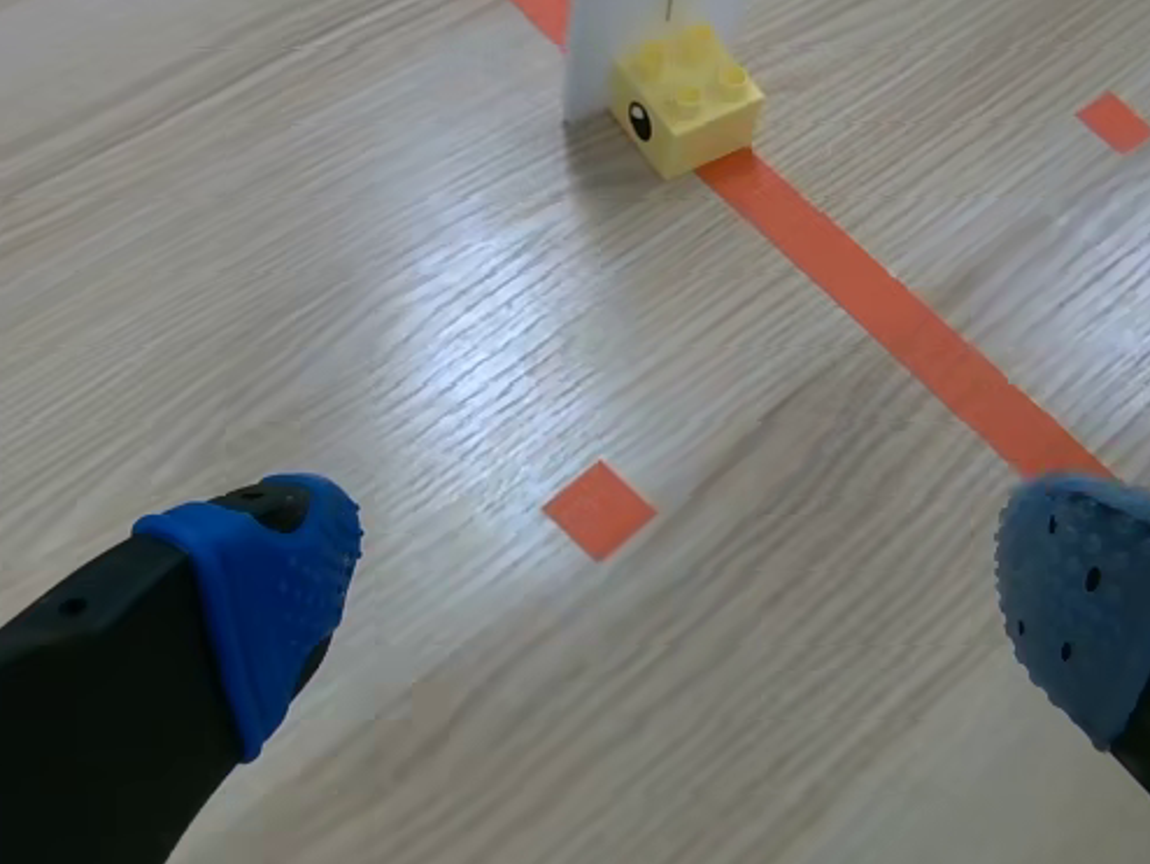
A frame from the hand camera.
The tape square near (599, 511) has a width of 2.0 centimetres.
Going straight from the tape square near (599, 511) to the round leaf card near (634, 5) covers 13.5 centimetres.
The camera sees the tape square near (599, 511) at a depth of 22.7 centimetres.
